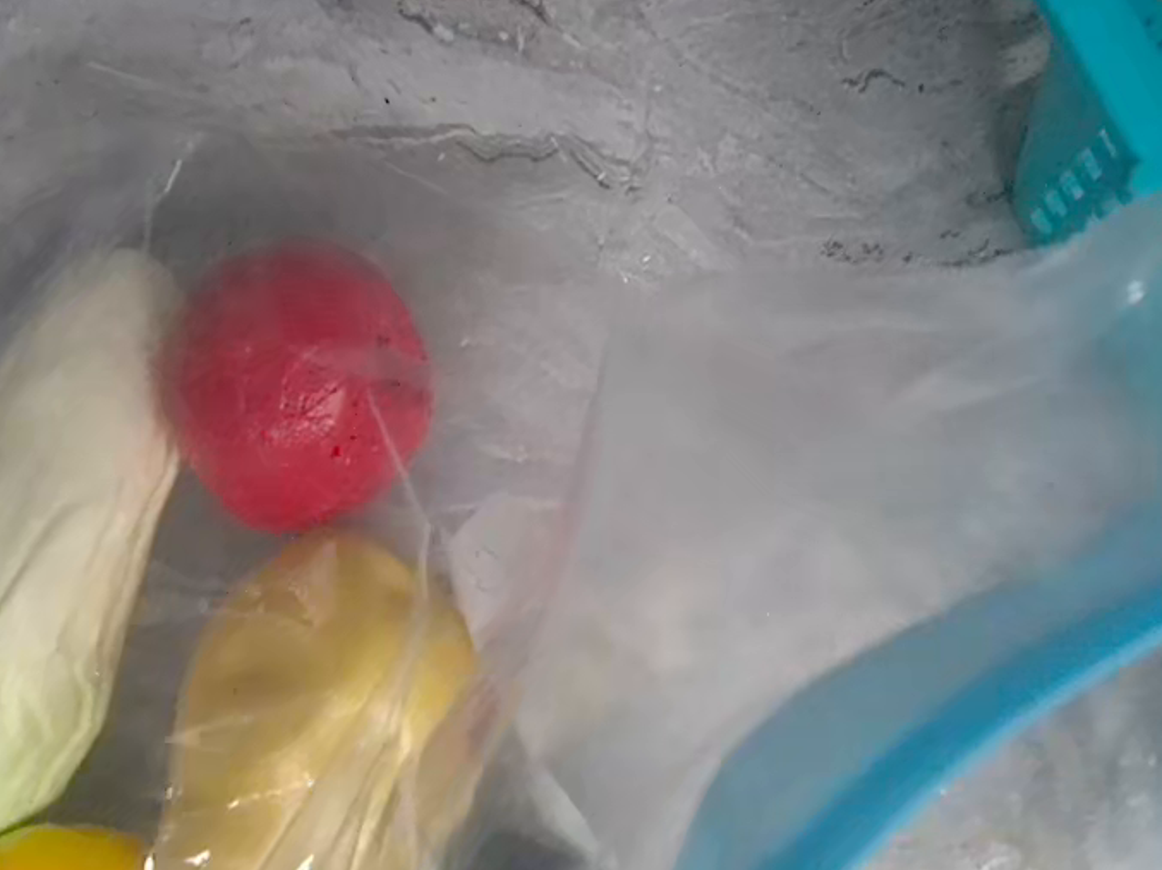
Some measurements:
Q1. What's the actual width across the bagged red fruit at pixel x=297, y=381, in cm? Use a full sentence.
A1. Side to side, the width of the bagged red fruit at pixel x=297, y=381 is about 5.9 cm.

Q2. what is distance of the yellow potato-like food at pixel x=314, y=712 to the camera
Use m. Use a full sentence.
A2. Relative to the camera, the yellow potato-like food at pixel x=314, y=712 sits at a depth of 0.247 m.

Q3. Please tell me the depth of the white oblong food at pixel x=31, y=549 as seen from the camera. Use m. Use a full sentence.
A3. The white oblong food at pixel x=31, y=549 has a depth from the camera of 0.247 m.

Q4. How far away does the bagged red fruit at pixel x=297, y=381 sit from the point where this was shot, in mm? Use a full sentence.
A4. Looking through the camera, the bagged red fruit at pixel x=297, y=381 is about 248 mm away.

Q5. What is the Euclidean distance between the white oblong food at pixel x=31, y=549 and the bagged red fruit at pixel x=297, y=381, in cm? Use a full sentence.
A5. The bagged red fruit at pixel x=297, y=381 lies at a distance from the white oblong food at pixel x=31, y=549 of about 6.6 cm.

